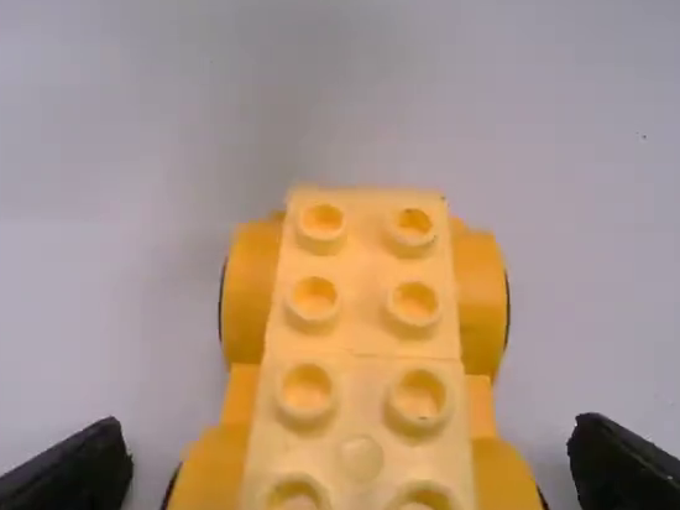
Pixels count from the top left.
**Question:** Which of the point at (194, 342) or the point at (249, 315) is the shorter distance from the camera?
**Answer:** point at (249, 315)

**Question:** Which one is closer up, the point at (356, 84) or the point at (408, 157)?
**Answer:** point at (408, 157)

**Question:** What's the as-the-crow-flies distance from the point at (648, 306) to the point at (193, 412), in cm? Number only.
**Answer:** 12.1

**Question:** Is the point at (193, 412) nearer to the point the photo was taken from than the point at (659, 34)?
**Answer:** yes

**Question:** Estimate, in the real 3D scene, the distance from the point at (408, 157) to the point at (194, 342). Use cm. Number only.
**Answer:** 9.1

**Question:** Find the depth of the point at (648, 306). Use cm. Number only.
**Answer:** 12.8

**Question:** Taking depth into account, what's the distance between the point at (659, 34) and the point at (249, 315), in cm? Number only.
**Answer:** 22.7

